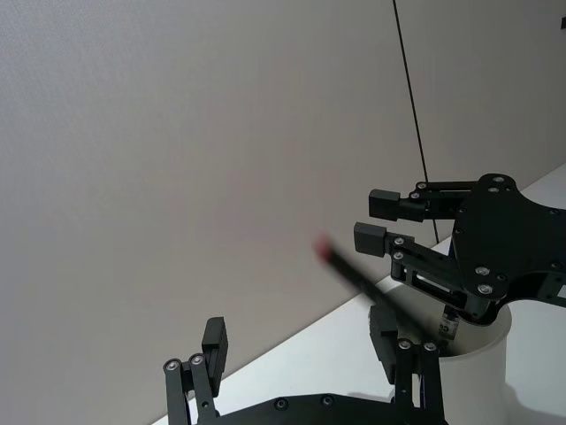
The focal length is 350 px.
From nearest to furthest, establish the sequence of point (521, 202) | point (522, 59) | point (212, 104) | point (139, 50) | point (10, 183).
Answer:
point (521, 202) < point (10, 183) < point (139, 50) < point (212, 104) < point (522, 59)

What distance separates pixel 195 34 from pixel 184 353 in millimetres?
327

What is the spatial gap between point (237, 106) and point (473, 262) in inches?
11.13

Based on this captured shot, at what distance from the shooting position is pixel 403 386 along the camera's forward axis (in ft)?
0.444

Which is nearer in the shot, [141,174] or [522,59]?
[141,174]

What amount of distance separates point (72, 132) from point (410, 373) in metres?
0.313

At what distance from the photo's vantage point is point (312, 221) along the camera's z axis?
0.428 metres

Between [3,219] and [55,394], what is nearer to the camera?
[3,219]

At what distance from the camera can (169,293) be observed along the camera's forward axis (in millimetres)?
357

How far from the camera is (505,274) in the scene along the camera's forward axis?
0.469ft

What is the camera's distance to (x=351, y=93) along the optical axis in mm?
429

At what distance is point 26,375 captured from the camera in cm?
30.6

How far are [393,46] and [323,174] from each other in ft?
0.634

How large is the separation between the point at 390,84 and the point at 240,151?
0.741 ft

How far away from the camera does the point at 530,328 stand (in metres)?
0.339

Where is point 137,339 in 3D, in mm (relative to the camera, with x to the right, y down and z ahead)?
(-148, 132, 347)

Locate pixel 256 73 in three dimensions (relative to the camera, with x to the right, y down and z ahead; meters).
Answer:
(-0.030, -0.143, 0.370)

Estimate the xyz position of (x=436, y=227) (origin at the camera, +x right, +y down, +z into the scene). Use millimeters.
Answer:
(233, 32, 534)

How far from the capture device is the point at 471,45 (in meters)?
0.513

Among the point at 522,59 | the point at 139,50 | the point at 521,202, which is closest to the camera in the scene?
the point at 521,202

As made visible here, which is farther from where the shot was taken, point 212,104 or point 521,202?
point 212,104

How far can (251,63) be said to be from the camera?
1.201ft

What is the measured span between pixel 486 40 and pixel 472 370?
516 mm
